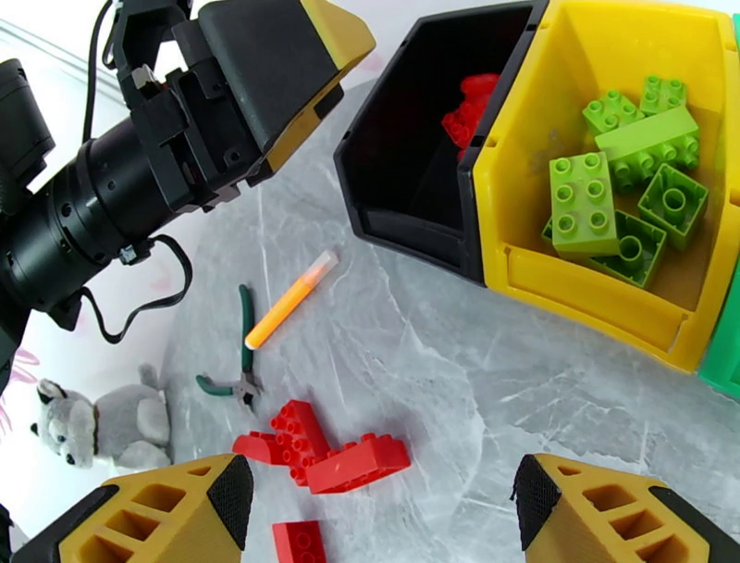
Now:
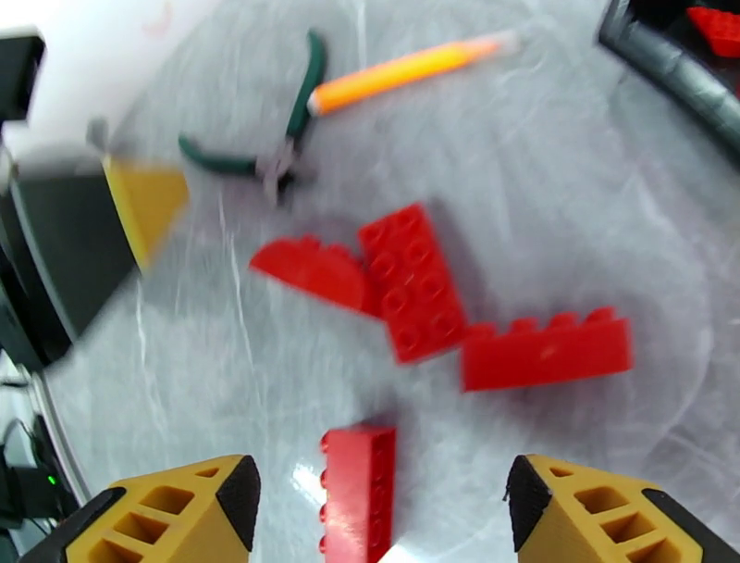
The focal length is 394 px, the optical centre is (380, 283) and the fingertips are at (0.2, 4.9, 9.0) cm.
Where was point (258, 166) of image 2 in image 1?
[233, 391]
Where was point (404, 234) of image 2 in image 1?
[284, 418]
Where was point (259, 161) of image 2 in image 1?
[233, 388]
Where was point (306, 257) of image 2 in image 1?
[249, 442]
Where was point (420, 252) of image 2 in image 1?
[292, 426]
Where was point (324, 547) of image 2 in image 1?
out of view
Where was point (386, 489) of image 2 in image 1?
[317, 554]
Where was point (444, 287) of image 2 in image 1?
[304, 441]
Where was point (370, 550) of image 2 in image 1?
out of view
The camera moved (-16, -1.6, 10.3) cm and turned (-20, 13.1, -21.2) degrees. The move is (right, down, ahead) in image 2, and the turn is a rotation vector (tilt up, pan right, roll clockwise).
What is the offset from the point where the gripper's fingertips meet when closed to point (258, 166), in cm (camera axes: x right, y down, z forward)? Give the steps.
In image 1: (233, 391)
Lens distortion: too large to triangulate
Depth ≈ 22.2 cm
Right of the camera ≈ -7.4 cm
Down from the camera ≈ -7.1 cm
Offset = (right, down, depth) - fingertips = (-7.4, -7.1, 22.2) - (0.2, 4.9, 9.0) = (-7.6, -12.0, 13.2) cm
Between the fingers? no
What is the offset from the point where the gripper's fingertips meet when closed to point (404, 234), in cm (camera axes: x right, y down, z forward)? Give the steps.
In image 1: (284, 418)
Lens distortion: small
Without the rotation = (284, 418) rotated by (20, -13.1, 21.2) degrees = (168, 221)
Parallax in x = 168 - 404 = -236 px
Pixels from centre = 168 - 380 = -212 px
Depth = (focal length · move right - pixels from centre · move ahead) / parallax = (394 · (-16) - (-212) · 10.3) / (-236) = (-6304 - (-2183.6)) / (-236) = -4120.4 / (-236) = 17.5 cm
Right of the camera = (x - centre x) · depth / focal length = (404 - 380) · 17.5 / 394 = 1.1 cm
Down from the camera = (y - centre y) · depth / focal length = (234 - 283) · 17.5 / 394 = -2.2 cm
Offset = (right, down, depth) - fingertips = (1.1, -2.2, 17.5) - (0.2, 4.9, 9.0) = (0.9, -7.1, 8.5) cm
Between the fingers? no
